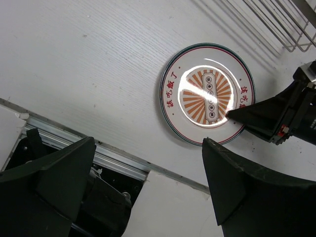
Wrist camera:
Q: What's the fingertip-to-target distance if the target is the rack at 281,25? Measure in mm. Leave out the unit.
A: 427
